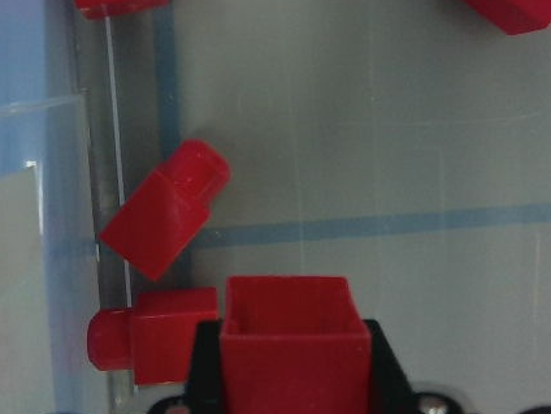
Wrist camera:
How close are the fingertips to the red block seen at x=289, y=345, distance-wise? I need it in inches. About 1.2 in straight-line.
